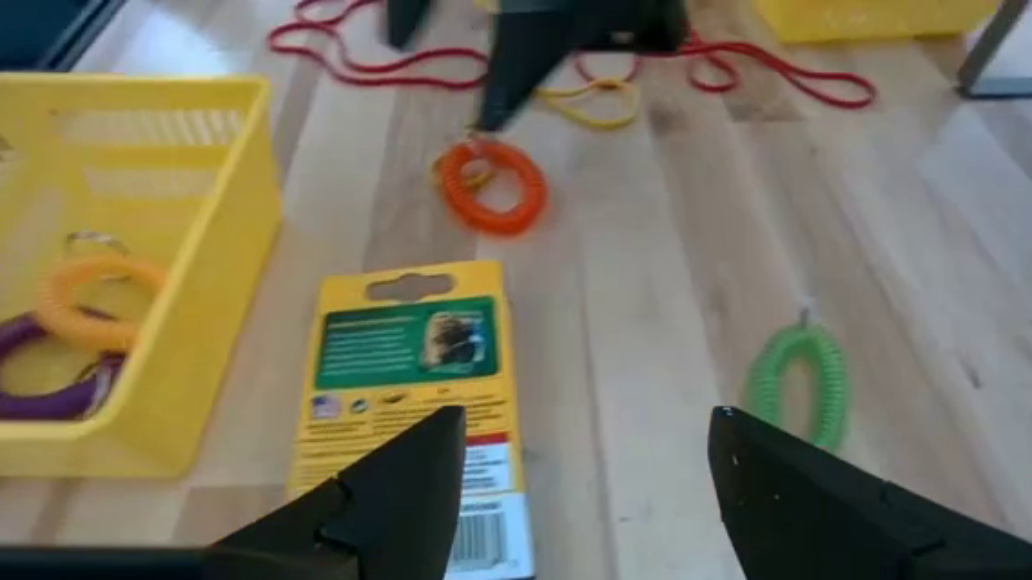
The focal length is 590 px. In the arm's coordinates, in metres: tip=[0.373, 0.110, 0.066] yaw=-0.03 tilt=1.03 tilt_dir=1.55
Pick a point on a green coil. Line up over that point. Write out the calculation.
Green coil: at (804, 343)
Spot straight below the gripper: (571, 563)
Offset right in the image ≈ 0.089 m
Offset up in the image ≈ 0.078 m
Image right, in the arm's axes = (cos(yaw), sin(yaw)) = (cos(-0.03), sin(-0.03)) = (1.000, -0.030)
Image up, in the arm's axes = (-sin(yaw), cos(yaw)) = (0.030, 1.000)
Move = offset right × image right + offset up × image up = 0.089 × (1.000, -0.030) + 0.078 × (0.030, 1.000) = (0.091, 0.075) m
Target = tip + move = (0.373, 0.110) + (0.091, 0.075) = (0.464, 0.185) m
Length of the move = √(0.091² + 0.075²) = 0.118 m
Lined up already (within 0.02 m)? 0.118 ≥ 0.02, so no
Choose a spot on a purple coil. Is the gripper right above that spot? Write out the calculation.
Purple coil: at (62, 405)
Spot straight below the gripper: (571, 563)
Offset right in the image ≈ -0.167 m
Offset up in the image ≈ 0.045 m
Image right, in the arm's axes = (cos(yaw), sin(yaw)) = (cos(-0.03), sin(-0.03)) = (1.000, -0.030)
Image up, in the arm's axes = (-sin(yaw), cos(yaw)) = (0.030, 1.000)
Move = offset right × image right + offset up × image up = -0.167 × (1.000, -0.030) + 0.045 × (0.030, 1.000) = (-0.166, 0.050) m
Target = tip + move = (0.373, 0.110) + (-0.166, 0.050) = (0.207, 0.160) m
Length of the move = √((-0.166)² + 0.050²) = 0.173 m
Lined up (within 0.02 m)? 0.173 ≥ 0.02, so no
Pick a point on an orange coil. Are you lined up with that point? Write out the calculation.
Orange coil: at (501, 223)
Spot straight below the gripper: (571, 563)
Offset right in the image ≈ -0.025 m
Offset up in the image ≈ 0.136 m
Image right, in the arm's axes = (cos(yaw), sin(yaw)) = (cos(-0.03), sin(-0.03)) = (1.000, -0.030)
Image up, in the arm's axes = (-sin(yaw), cos(yaw)) = (0.030, 1.000)
Move = offset right × image right + offset up × image up = -0.025 × (1.000, -0.030) + 0.136 × (0.030, 1.000) = (-0.021, 0.137) m
Target = tip + move = (0.373, 0.110) + (-0.021, 0.137) = (0.352, 0.247) m
Length of the move = √((-0.021)² + 0.137²) = 0.139 m
Lined up (within 0.02 m)? 0.139 ≥ 0.02, so no
